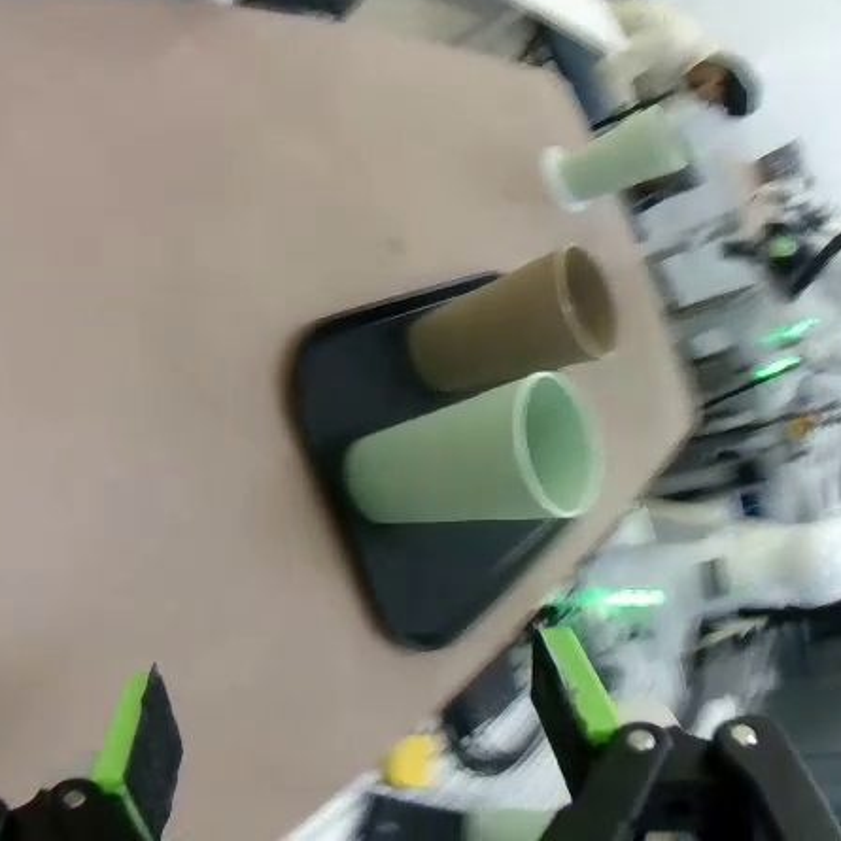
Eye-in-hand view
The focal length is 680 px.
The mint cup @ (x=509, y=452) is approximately 72 millimetres in width.
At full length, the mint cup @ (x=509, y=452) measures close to 169 millimetres.
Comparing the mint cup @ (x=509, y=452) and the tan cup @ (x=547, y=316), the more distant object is the tan cup.
